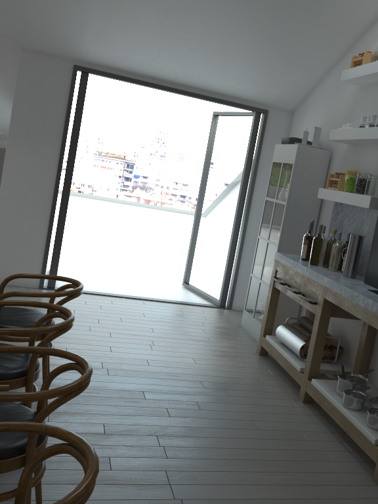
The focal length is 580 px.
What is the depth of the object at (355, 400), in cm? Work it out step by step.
Opposite edges: (342, 398), (366, 398)
Physical size ≈ 15.5 cm
Size in pixels = 366 − 342 = 24 px
Distance from the camera = focal length × physical size ÷ size in pixels = 580 × 15.5 ÷ 24 = 374.6 cm
